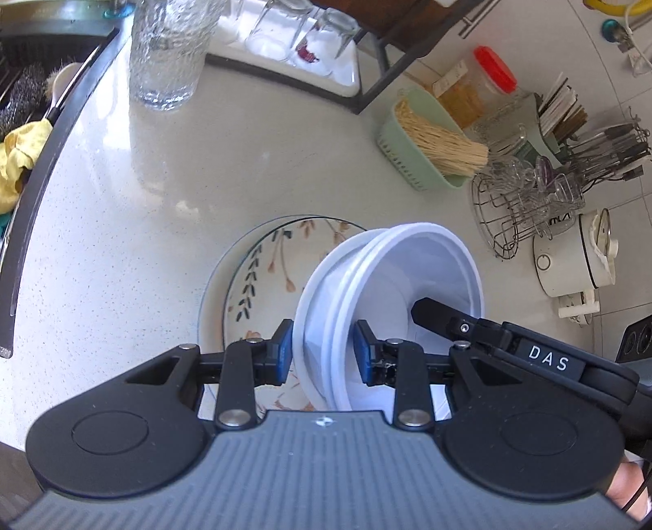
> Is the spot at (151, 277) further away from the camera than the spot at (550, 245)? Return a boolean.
False
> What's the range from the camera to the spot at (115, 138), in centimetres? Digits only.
21.8
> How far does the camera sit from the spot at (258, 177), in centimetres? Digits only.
28.3
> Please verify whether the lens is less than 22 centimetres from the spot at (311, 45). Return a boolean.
False
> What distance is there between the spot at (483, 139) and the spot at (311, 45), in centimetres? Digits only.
35.7
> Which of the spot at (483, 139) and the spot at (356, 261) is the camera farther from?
spot at (483, 139)
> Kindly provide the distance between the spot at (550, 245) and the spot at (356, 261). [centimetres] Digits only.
61.9
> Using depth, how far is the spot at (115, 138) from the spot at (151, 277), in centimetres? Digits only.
13.7
